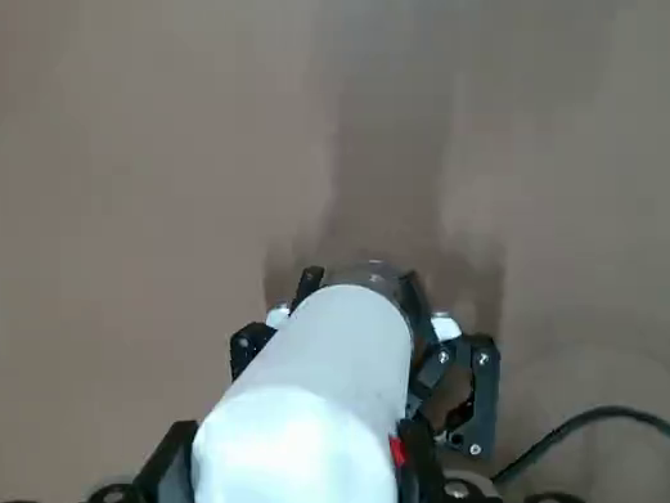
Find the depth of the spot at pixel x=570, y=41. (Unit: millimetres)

256 millimetres

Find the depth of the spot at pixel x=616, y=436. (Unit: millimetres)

296 millimetres

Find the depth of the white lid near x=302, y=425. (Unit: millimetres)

124 millimetres

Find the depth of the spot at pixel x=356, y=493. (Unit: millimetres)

124 millimetres

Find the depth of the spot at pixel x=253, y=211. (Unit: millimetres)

306 millimetres

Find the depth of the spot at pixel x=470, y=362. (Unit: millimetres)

258 millimetres

